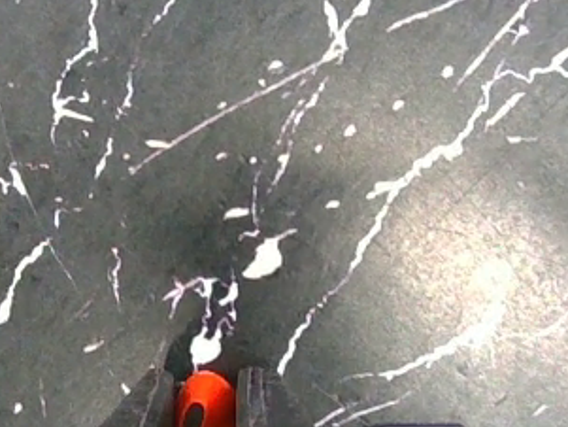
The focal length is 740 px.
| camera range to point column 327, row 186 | 0.15 m. |
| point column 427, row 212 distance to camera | 0.15 m. |
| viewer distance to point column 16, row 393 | 0.15 m. |
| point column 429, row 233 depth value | 0.15 m. |
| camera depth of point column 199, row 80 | 0.15 m. |
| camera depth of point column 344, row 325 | 0.15 m. |
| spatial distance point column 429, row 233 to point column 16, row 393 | 0.09 m. |
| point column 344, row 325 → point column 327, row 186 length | 0.03 m. |
